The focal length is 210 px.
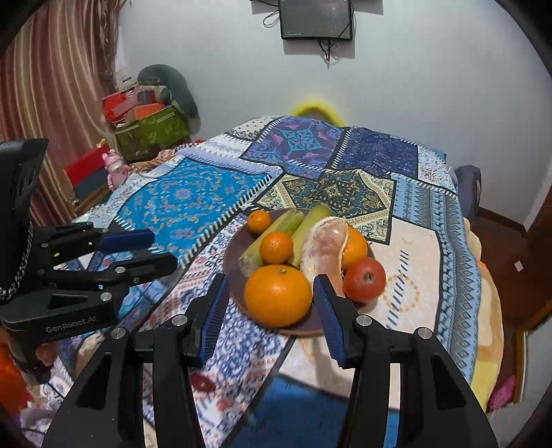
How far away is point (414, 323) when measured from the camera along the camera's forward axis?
196 millimetres

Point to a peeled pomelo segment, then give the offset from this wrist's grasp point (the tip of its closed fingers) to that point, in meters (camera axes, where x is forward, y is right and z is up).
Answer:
[326, 246], offset (0.098, 0.061, 0.016)

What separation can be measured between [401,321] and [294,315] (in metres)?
0.140

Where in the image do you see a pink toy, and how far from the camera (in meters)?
(115, 167), 0.754 meters

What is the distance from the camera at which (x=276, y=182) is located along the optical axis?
42.8 cm

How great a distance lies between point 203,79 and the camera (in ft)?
3.942

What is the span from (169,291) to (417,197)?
1.554 ft

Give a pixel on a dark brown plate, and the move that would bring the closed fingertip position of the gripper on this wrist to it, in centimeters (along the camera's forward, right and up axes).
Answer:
(234, 272), offset (12.8, -4.4, -1.7)

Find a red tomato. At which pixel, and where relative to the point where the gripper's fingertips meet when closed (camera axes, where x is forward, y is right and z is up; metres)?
(363, 279), offset (0.066, 0.093, -0.015)

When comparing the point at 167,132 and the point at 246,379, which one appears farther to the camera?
the point at 167,132

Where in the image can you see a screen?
(316, 19)

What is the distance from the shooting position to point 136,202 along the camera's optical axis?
35.7 centimetres

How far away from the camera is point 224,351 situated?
0.657 feet

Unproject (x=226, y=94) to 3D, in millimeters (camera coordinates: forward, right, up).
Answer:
(1251, -297, 929)

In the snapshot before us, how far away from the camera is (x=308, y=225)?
27.2cm

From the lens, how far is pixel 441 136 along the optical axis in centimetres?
90.6

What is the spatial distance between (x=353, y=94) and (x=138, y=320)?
53.52 inches

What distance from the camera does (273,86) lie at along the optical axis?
44.31 inches

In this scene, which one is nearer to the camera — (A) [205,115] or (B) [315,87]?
(B) [315,87]

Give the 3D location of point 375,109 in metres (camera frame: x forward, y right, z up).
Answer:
(1.001, 0.625, 0.704)

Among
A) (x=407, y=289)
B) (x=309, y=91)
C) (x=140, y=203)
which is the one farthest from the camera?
(x=309, y=91)

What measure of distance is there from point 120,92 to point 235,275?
1951mm
